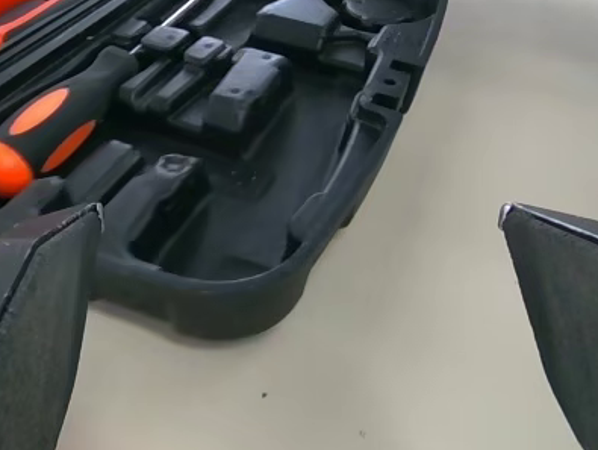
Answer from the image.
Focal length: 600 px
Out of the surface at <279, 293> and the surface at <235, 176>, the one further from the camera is the surface at <235, 176>.
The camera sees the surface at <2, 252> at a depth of 7.3 cm.
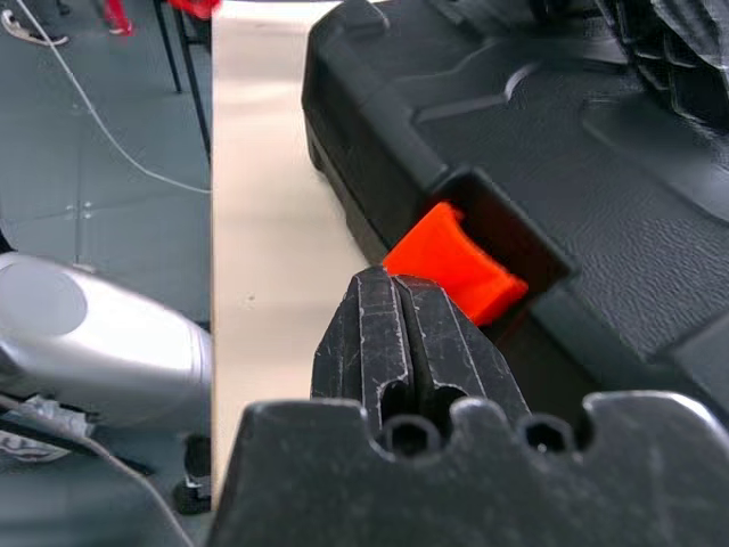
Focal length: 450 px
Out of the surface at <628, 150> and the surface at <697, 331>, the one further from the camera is the surface at <628, 150>.
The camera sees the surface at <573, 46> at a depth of 15.7 cm.
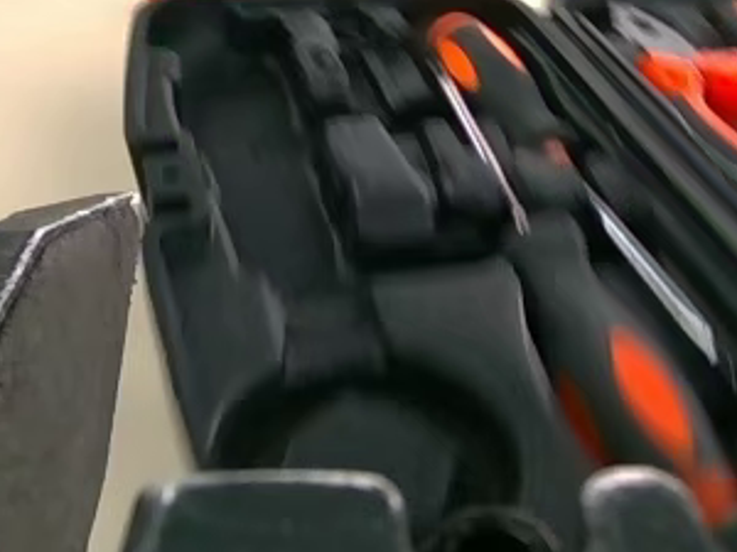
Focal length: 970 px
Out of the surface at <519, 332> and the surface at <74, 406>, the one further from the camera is the surface at <519, 332>.
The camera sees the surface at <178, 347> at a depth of 20.5 cm.
